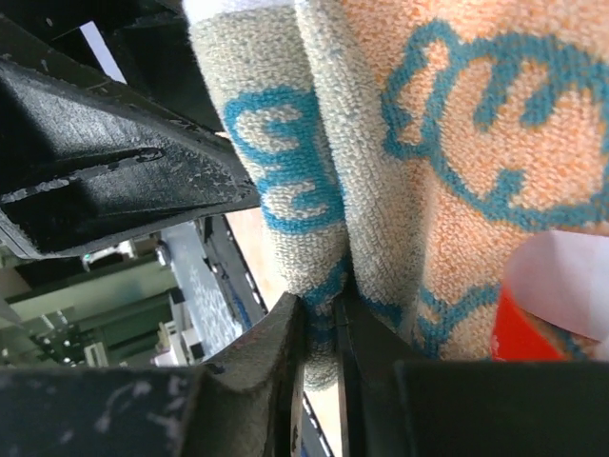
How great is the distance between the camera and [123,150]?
12.2 centimetres

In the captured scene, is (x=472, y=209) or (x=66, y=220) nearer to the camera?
(x=472, y=209)

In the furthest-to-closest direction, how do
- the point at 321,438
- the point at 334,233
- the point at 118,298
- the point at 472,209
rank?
the point at 118,298
the point at 321,438
the point at 334,233
the point at 472,209

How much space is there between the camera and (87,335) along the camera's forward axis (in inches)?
171.70

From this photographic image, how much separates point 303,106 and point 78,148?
0.070 meters

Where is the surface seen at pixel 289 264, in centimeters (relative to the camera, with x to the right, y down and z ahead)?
(-0.4, 1.0, 11.7)

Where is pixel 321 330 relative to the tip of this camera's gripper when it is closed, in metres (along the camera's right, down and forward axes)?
(-0.002, 0.010, -0.022)

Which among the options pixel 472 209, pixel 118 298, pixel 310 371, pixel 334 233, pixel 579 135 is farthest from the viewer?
pixel 118 298

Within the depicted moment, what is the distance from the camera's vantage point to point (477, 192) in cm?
8.9

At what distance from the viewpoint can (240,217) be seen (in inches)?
12.75

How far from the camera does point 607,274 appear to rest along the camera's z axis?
0.070m

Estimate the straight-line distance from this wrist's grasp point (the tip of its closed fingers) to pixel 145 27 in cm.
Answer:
11.8

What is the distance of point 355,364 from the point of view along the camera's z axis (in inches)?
2.96

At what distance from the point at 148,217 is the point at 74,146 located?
2.9 cm

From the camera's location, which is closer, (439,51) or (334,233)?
(439,51)

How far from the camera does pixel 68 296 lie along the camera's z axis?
439.6cm

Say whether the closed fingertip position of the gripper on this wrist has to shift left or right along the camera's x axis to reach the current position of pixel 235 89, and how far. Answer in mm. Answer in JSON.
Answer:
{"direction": "left", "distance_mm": 24}

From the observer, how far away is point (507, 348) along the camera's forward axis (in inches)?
3.33

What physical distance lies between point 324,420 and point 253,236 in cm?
14.0

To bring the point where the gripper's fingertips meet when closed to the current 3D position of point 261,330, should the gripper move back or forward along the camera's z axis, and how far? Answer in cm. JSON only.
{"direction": "back", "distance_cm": 5.2}

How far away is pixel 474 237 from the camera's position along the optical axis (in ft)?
0.306

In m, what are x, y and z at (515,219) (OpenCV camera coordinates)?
(0.044, -0.002, 0.083)

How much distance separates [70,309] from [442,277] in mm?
5011

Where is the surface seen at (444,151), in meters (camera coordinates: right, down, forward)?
(0.033, -0.018, 0.093)

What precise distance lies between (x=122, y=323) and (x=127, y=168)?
4757mm

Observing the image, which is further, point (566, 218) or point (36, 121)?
point (36, 121)

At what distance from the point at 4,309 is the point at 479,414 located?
1143mm
